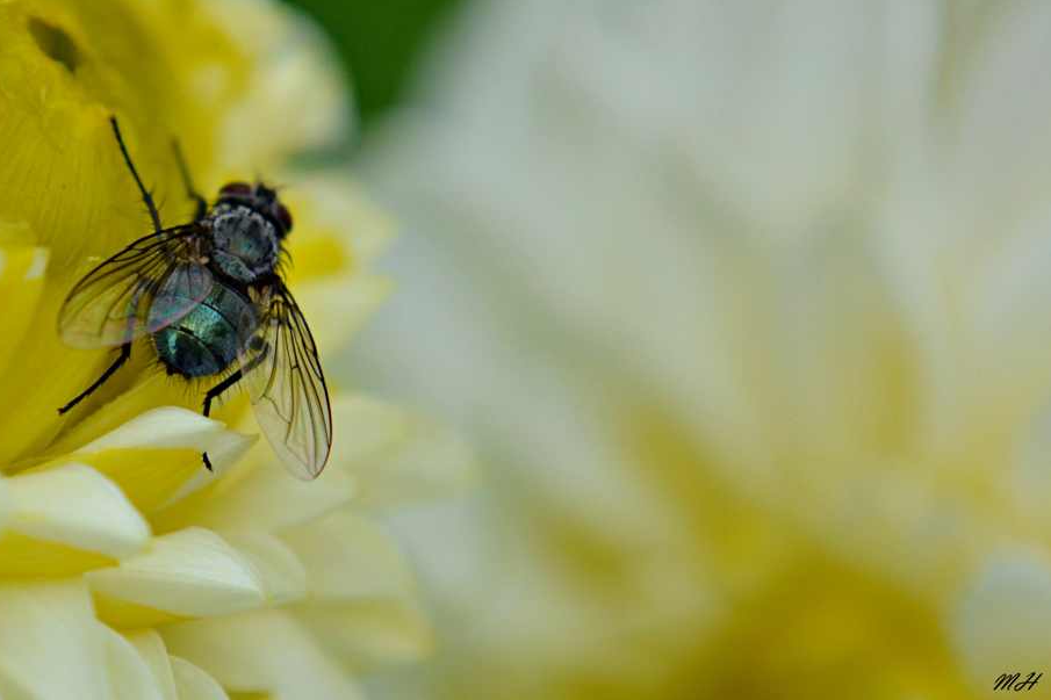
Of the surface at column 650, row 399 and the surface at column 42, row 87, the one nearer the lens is the surface at column 42, row 87.
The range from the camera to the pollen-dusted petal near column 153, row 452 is 0.094m.
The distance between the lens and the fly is 0.106m.
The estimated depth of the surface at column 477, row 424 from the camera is 0.137m.
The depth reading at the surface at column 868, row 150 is 0.130m.
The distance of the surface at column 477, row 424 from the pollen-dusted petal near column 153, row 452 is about 0.045m.
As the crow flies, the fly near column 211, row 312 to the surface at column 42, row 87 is 0.013m.
